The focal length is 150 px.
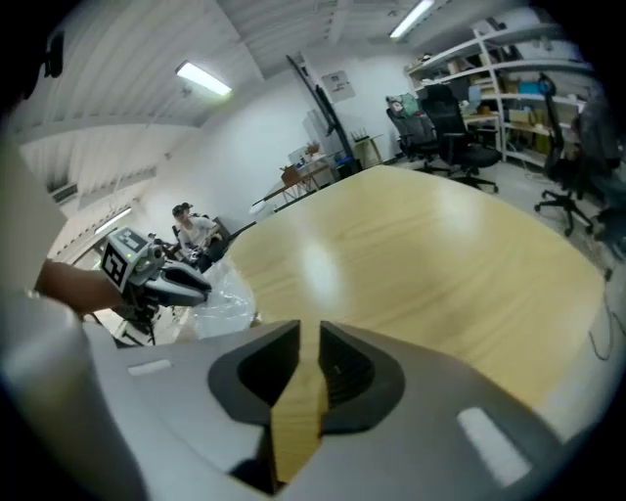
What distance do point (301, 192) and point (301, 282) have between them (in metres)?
3.26

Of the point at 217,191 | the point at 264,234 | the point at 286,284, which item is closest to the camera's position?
the point at 286,284

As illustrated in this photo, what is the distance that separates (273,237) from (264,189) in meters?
3.18

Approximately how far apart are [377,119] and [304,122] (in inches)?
58.26

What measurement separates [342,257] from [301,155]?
221.1 centimetres

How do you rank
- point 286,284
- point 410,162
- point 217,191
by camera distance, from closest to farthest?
point 286,284 < point 410,162 < point 217,191

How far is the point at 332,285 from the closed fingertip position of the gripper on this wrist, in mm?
71

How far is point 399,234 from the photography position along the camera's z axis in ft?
0.59

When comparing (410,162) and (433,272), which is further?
(410,162)

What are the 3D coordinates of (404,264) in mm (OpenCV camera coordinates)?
(99, 17, 143)

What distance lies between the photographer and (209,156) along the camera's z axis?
102.40 inches

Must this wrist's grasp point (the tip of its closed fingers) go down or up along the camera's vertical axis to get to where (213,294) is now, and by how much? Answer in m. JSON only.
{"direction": "down", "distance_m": 0.024}

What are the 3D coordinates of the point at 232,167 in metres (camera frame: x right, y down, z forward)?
(-1.762, -1.783, 2.791)

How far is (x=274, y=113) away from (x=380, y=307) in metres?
3.60

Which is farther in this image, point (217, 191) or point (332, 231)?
point (217, 191)

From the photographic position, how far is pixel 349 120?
2318mm

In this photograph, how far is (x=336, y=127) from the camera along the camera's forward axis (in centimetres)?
136.1

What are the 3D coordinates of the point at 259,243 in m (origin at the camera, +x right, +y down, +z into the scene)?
(-0.143, -0.015, 0.388)

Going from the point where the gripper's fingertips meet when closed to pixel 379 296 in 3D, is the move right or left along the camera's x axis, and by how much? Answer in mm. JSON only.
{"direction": "right", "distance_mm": 71}

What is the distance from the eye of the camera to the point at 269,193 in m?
1.28

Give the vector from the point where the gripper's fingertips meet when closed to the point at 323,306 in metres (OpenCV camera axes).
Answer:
(0.019, 0.010, 0.046)

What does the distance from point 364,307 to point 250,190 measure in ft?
11.72

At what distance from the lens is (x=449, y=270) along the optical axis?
111 millimetres

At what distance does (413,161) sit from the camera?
2.39 metres

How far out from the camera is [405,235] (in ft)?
0.57

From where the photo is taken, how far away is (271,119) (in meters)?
2.36

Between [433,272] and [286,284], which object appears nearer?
[433,272]
